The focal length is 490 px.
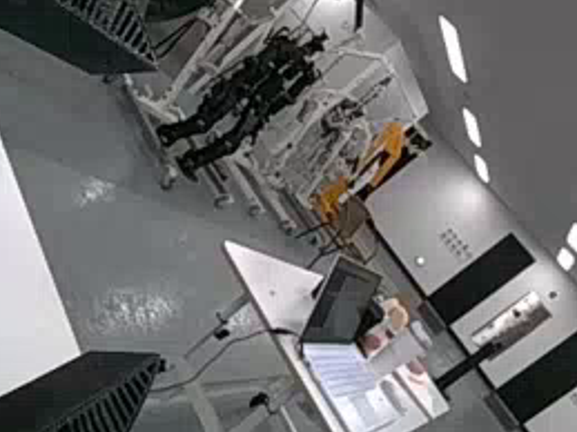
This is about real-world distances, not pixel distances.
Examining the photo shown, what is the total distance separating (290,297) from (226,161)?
329.2 cm

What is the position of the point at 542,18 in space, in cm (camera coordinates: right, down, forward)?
(191.1, -148.8, 342.8)

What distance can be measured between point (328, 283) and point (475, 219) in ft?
24.869

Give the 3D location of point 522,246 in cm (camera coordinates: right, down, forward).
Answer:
(406.7, 52.6, 803.3)

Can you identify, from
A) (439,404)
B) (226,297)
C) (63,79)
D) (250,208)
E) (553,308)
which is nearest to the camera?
(439,404)

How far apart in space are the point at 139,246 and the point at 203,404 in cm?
134.9

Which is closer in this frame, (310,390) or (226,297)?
(310,390)

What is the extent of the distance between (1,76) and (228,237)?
1.615 meters

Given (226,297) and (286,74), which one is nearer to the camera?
(226,297)

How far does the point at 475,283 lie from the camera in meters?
8.200

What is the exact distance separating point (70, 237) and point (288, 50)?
6.018 feet

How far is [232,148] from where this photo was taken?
3549mm

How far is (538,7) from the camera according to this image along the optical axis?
337.9cm

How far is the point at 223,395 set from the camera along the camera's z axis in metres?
2.137

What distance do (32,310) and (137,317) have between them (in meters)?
1.646

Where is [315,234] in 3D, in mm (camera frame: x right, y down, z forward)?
(313, 211, 5418)

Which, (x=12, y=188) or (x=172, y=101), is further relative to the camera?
(x=172, y=101)

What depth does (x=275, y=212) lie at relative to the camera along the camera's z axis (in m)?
4.785

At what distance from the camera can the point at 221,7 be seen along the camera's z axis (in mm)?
3622

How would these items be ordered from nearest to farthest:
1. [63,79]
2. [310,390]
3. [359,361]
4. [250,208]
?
1. [310,390]
2. [359,361]
3. [63,79]
4. [250,208]

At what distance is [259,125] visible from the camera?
11.637 ft

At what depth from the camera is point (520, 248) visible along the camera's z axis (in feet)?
26.377

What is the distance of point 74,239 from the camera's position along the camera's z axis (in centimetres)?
211.4
